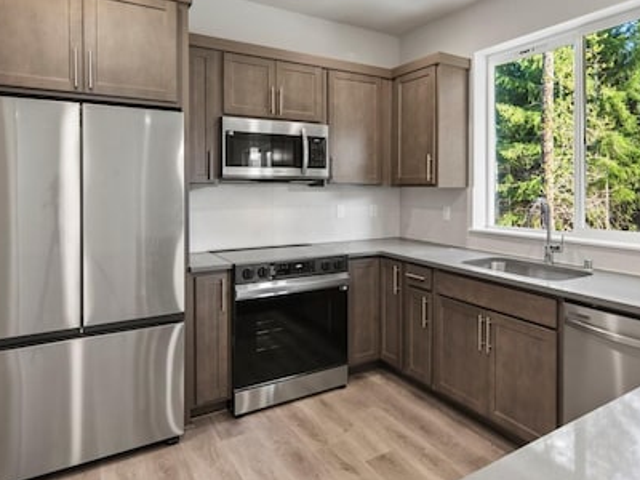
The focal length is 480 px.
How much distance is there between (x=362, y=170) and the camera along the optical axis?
3750 millimetres

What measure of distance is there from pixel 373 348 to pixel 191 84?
2158 mm

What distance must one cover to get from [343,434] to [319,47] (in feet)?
9.50

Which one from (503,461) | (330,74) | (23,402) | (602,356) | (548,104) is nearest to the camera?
(503,461)

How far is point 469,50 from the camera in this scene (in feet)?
11.3

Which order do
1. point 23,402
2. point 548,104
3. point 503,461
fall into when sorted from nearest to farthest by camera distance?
point 503,461
point 23,402
point 548,104

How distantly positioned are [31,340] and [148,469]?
0.83 m

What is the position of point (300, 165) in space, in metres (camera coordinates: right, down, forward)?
(-0.12, -0.53, 3.40)

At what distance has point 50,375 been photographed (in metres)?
2.48

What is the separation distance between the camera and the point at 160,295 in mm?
2658

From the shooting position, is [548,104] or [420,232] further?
[420,232]

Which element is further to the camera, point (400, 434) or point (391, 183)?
point (391, 183)

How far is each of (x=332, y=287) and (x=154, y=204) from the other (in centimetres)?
123

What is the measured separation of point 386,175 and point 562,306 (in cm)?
200

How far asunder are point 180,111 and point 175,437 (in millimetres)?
1753

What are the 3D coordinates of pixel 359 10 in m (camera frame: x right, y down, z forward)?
(0.32, -1.79, 3.66)

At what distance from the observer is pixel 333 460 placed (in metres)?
2.51

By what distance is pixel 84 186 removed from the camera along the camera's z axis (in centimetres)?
245

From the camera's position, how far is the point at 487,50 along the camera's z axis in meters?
3.30

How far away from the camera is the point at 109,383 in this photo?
8.54ft

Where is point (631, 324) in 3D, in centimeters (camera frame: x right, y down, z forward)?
(127, 35, 183)

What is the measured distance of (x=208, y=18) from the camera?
3.48 metres
